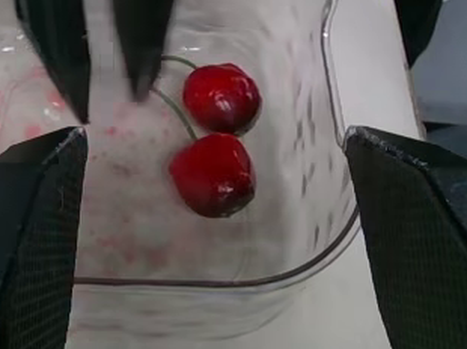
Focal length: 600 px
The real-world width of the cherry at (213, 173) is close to 0.030 m.
